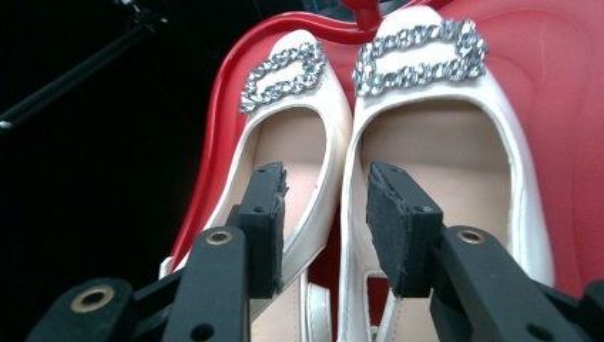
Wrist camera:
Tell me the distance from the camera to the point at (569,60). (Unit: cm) 14.5 centimeters
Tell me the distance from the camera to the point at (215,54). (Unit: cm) 111.1 centimeters
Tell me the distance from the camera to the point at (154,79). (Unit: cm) 106.7 centimeters
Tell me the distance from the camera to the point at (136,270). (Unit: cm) 111.0 centimeters
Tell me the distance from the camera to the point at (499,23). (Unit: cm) 16.7 centimeters
